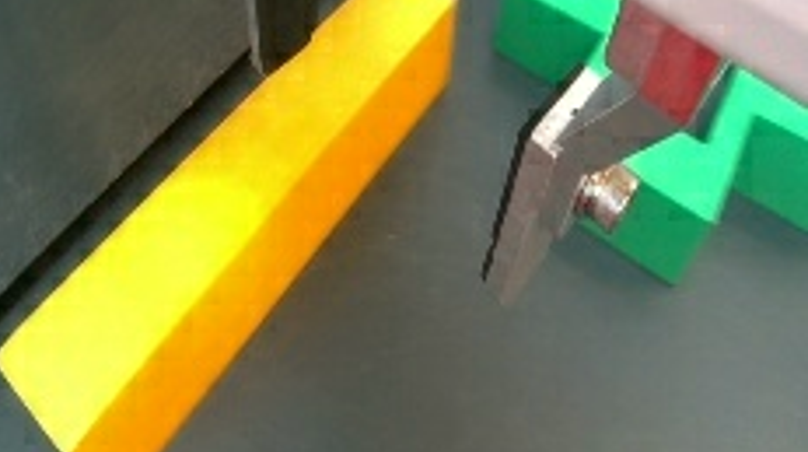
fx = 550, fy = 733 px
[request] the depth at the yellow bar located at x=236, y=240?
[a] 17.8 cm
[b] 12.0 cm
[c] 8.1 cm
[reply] [a] 17.8 cm
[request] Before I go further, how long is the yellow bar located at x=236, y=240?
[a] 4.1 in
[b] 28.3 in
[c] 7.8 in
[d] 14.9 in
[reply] [c] 7.8 in
